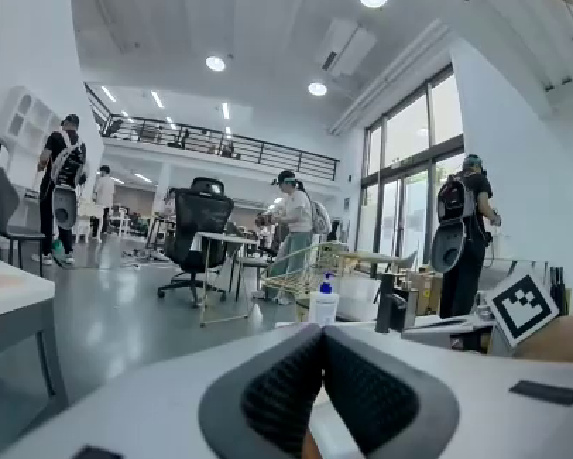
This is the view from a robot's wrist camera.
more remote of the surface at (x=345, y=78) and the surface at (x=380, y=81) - The surface at (x=345, y=78)
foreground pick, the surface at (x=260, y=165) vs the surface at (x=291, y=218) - The surface at (x=291, y=218)
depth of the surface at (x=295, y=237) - 7.3 ft
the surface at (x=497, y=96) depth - 5.5 ft
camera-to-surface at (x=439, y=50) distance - 8.3 ft
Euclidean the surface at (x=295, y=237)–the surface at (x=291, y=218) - 0.7 ft
